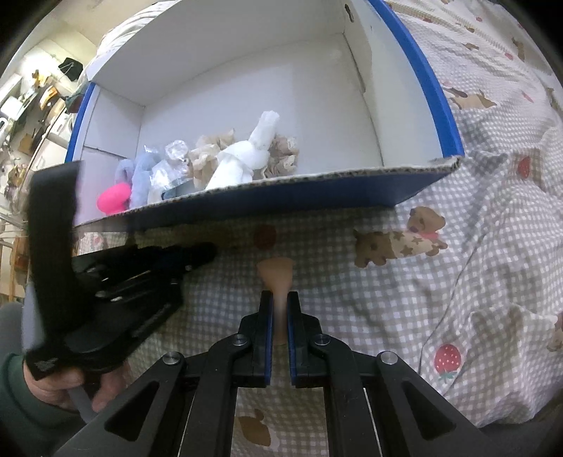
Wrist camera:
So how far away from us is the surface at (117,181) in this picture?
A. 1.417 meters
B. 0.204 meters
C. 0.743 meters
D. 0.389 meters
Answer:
B.
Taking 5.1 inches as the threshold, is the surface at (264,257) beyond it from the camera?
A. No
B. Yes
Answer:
B.
